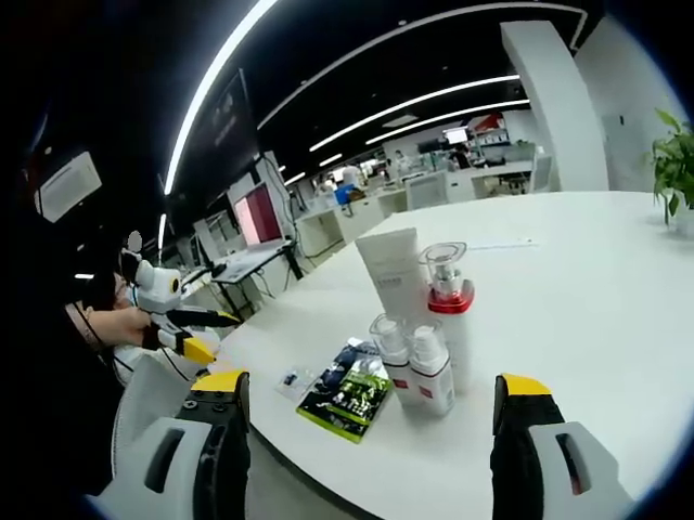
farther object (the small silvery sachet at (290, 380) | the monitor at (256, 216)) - The monitor.
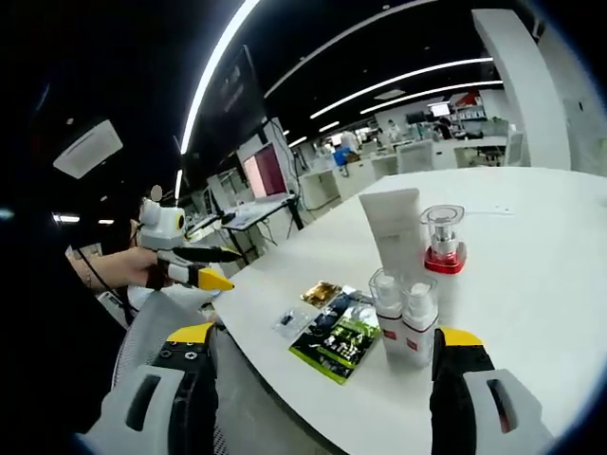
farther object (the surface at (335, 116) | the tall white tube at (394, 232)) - The surface at (335, 116).
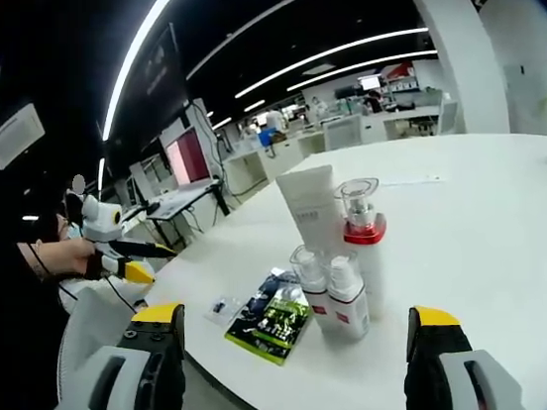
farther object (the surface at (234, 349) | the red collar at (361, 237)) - The surface at (234, 349).
